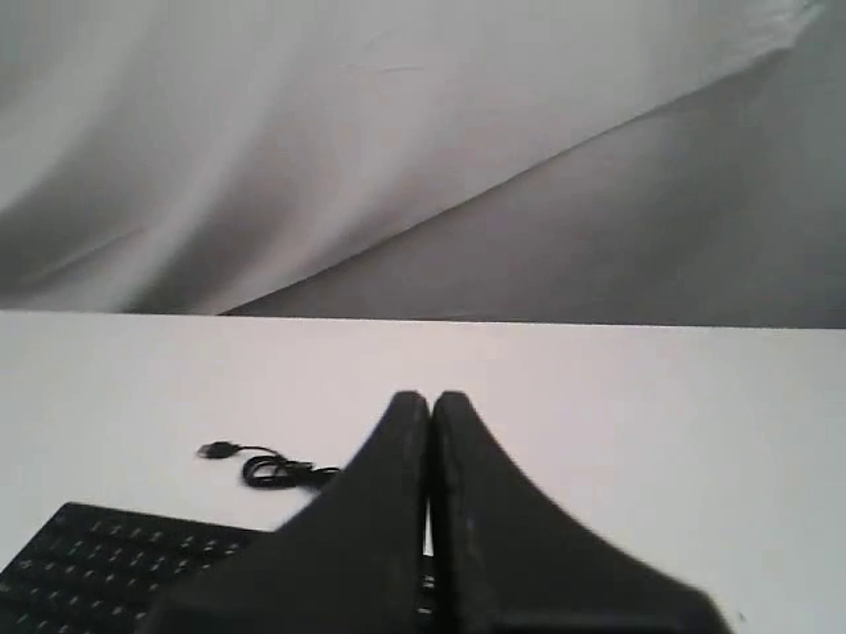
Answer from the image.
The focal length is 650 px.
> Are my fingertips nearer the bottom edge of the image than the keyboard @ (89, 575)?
no
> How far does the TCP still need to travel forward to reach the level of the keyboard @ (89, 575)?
approx. 26.6 cm
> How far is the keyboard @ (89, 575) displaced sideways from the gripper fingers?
left: 23.3 cm
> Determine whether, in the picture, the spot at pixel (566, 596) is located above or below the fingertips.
below
